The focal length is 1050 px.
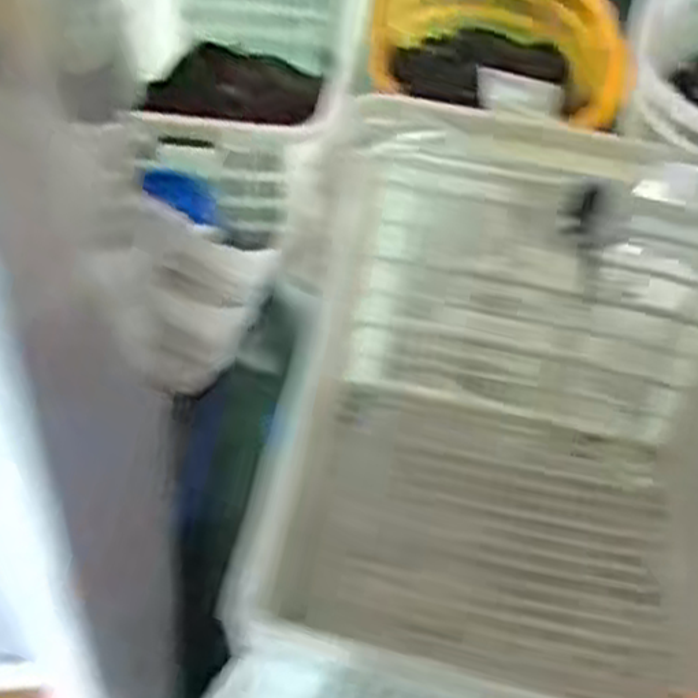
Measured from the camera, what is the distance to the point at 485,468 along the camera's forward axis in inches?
44.63

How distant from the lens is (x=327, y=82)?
81.87 inches

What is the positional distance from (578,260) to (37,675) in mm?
742

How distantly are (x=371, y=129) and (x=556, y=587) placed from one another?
804 millimetres

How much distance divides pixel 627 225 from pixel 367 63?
1.030 m

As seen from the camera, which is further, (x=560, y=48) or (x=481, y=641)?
(x=560, y=48)

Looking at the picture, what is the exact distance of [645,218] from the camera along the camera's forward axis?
3.374 feet

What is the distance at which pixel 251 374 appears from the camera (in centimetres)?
164.9

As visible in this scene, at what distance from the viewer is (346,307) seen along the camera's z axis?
1123mm

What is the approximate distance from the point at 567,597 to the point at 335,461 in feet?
0.889

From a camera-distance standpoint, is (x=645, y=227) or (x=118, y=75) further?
(x=118, y=75)

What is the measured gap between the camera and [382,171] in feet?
3.220

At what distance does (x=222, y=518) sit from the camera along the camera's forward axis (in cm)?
123.4

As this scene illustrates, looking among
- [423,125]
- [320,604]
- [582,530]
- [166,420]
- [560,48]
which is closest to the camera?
[320,604]

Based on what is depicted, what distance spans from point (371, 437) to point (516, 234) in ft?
0.854

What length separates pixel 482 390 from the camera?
1.170 meters

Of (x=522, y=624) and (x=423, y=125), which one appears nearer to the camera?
(x=522, y=624)

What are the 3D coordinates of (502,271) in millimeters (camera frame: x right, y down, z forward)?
(157, -78, 1096)

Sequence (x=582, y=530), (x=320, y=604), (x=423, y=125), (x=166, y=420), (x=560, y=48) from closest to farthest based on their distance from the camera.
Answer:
1. (x=320, y=604)
2. (x=582, y=530)
3. (x=166, y=420)
4. (x=423, y=125)
5. (x=560, y=48)

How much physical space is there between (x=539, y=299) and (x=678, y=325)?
13.8 centimetres

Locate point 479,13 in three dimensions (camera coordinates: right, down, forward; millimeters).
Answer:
(230, -592, 1932)

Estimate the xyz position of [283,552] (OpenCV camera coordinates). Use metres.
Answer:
(-0.062, 0.196, 1.002)

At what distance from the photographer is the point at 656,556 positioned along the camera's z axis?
3.490 ft
